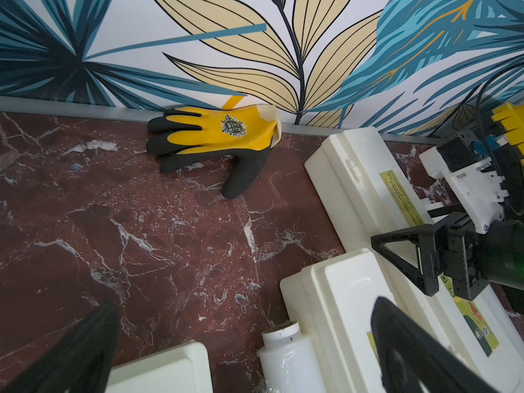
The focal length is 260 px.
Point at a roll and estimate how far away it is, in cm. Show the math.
Position in the image: (292, 364)
Edges: (262, 368), (315, 355)
Size in the image = sqrt((315 - 262)^2 + (368 - 355)^2) = 55 px
True size ≈ 5.0 cm
Distance = focal length * true size / size in the image = 260 * 5.0 / 55 = 23.6 cm
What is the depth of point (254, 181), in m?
0.38
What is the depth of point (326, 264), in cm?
25.2
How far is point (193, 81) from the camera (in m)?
0.36
